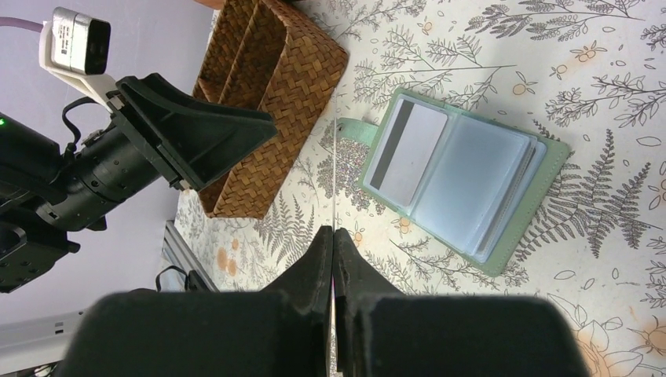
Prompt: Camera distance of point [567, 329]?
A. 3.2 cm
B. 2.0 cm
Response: A. 3.2 cm

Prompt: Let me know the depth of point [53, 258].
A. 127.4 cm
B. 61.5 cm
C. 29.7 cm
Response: C. 29.7 cm

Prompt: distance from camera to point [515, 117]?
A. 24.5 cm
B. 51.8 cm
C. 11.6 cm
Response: A. 24.5 cm

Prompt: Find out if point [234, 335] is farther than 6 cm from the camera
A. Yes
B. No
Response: B. No

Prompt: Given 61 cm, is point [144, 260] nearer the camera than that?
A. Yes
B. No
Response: B. No

